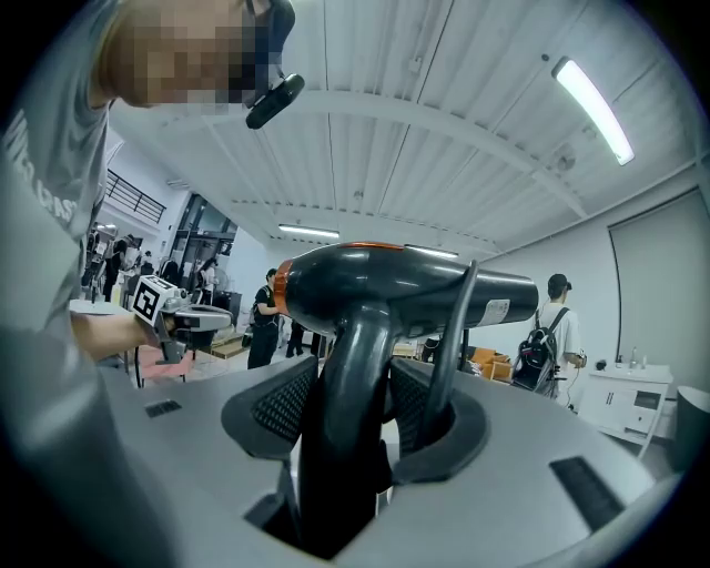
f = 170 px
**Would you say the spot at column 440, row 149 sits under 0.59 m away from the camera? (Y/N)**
N

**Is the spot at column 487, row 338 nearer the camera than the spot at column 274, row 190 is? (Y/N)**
N

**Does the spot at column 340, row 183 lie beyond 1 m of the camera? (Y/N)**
Y

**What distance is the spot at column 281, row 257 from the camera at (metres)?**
4.80

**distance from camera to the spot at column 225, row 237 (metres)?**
5.13

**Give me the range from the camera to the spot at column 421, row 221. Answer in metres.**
2.74

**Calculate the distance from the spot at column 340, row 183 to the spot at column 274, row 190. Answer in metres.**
1.13

